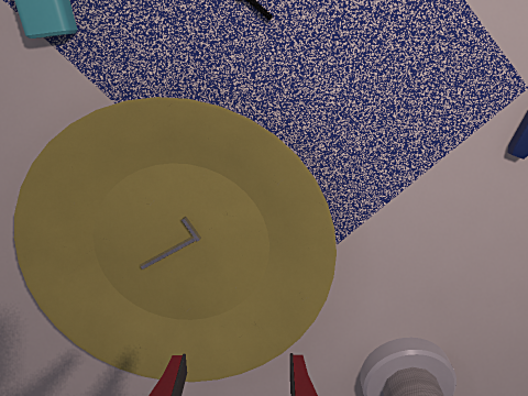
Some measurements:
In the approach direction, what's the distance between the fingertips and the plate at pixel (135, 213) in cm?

Approximately 24.6 cm.

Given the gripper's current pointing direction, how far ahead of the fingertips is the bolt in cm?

Approximately 24.1 cm.

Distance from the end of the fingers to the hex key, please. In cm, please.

Approximately 26.7 cm.

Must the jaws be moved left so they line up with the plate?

Yep.

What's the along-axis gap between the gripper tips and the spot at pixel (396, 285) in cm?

Approximately 25.0 cm.

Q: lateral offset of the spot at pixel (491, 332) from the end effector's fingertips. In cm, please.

Right 21.8 cm.

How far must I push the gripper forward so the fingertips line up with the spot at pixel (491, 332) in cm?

Approximately 25.0 cm.

